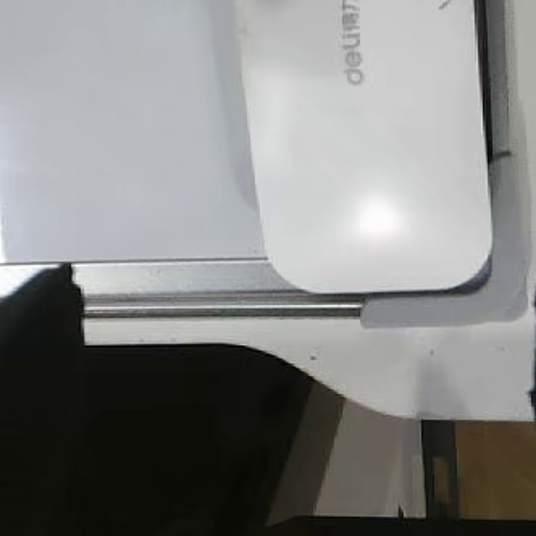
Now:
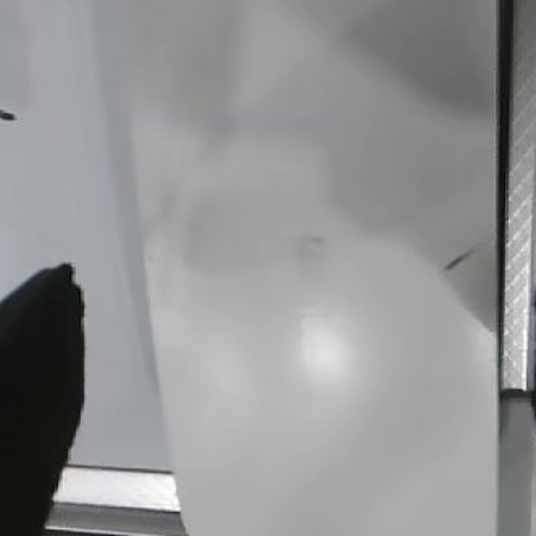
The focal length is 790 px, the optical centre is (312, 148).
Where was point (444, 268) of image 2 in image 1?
[439, 8]
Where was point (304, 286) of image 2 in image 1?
[346, 33]
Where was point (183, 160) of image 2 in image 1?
out of view
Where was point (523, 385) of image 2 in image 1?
[509, 147]
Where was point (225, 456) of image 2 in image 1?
[297, 177]
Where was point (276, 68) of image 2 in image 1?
out of view
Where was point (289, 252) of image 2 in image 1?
[335, 10]
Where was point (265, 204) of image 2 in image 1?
out of view
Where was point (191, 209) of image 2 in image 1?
out of view
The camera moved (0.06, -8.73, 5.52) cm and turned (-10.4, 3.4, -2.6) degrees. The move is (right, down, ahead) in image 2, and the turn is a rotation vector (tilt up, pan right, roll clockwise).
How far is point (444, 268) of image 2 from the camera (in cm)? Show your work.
Match in image 1: (439, 8)
Lens distortion: small
Corrected for the turn = (439, 8) rotated by (10.4, -3.4, 2.6) degrees = (406, -139)
Disparity in y = -139 − 268 = -407 px
Pixels from centre = -139 − 148 = -287 px
Depth = (focal length × move down − pixels from centre × move ahead) / disparity = (790 × (-8.73) − (-287) × 5.52) / (-407) = (-6896.7 − (-1584.24)) / (-407) = -5312.46 / (-407) = 13.1 cm
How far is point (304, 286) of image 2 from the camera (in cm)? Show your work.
Match in image 1: (346, 33)
Lens distortion: small
Corrected for the turn = (346, 33) rotated by (10.4, -3.4, 2.6) degrees = (308, -118)
Disparity in y = -118 − 286 = -404 px
Pixels from centre = -118 − 148 = -266 px
Depth = (focal length × move down − pixels from centre × move ahead) / disparity = (790 × (-8.73) − (-266) × 5.52) / (-404) = (-6896.7 − (-1468.32)) / (-404) = -5428.38 / (-404) = 13.4 cm
